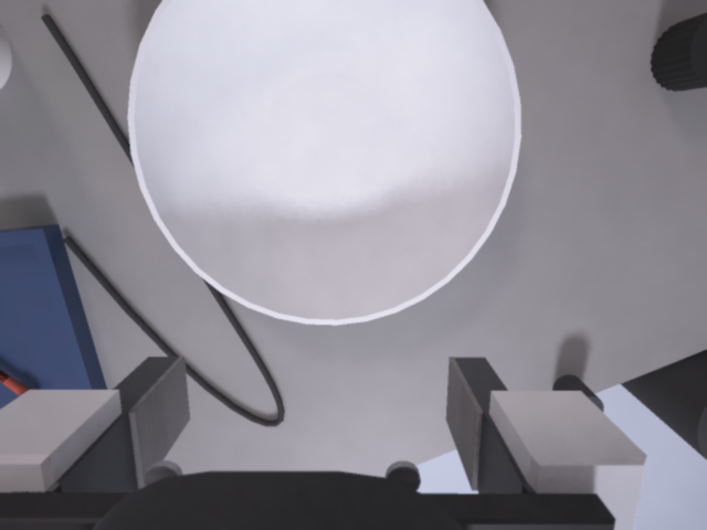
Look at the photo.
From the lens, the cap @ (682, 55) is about 21.9 centimetres away.
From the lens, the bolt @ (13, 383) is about 27.8 centimetres away.
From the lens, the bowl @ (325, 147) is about 24.7 centimetres away.
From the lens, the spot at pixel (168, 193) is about 22.3 centimetres away.
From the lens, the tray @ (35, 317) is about 27.3 centimetres away.
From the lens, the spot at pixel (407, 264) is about 24.6 centimetres away.
